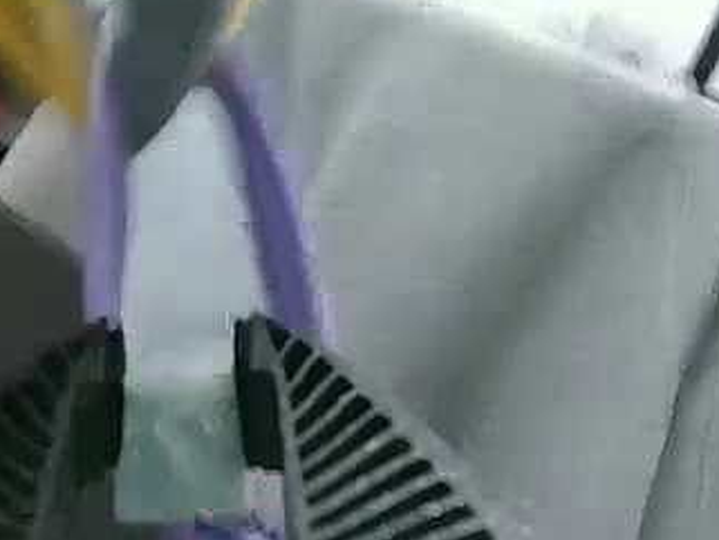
Q: If I'm looking through this camera, how far away is point <507, 157> in cm? Number only.
A: 69.5
Q: I'd like the distance from the camera to point <343, 72>. [cm] Number only.
A: 71.3
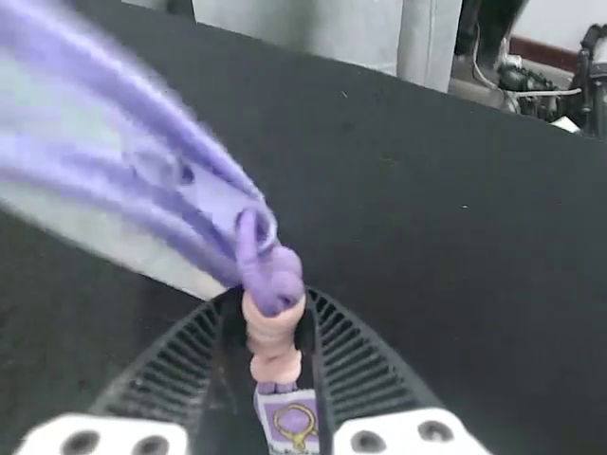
Q: If I'm looking through this camera, how far away is point <371, 385> in cm? Number only.
A: 9.1
Q: I'd like the distance from the camera to point <235, 41>. [cm] Number only.
A: 38.9
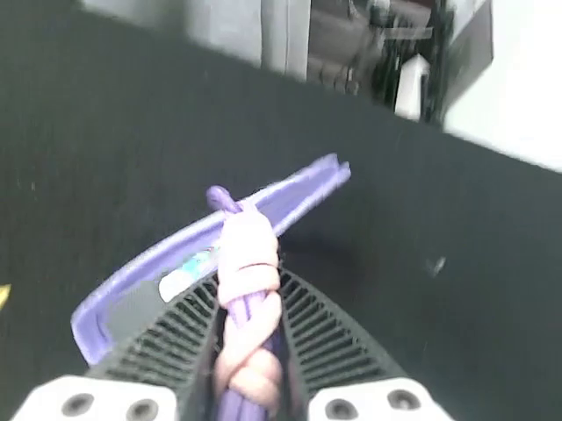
Q: If I'm looking through this camera, how far away is point <525, 324> in cm? Number only.
A: 39.0
Q: I'd like the distance from the camera to point <87, 214>. [cm] Number only.
A: 36.9
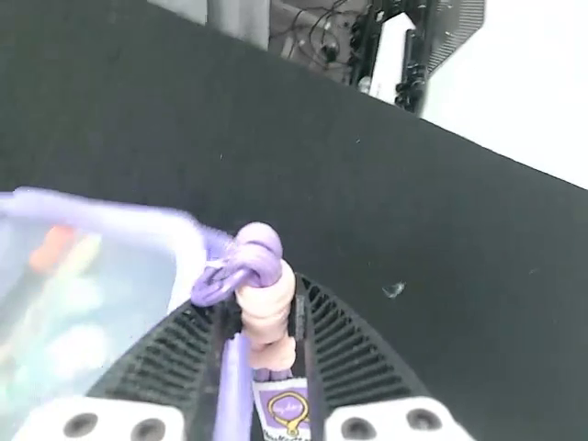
Q: If I'm looking through this camera, how far away is point <252, 97> in cm? Number only.
A: 35.2
Q: I'd like the distance from the camera to point <60, 163>. [cm] Number only.
A: 30.5
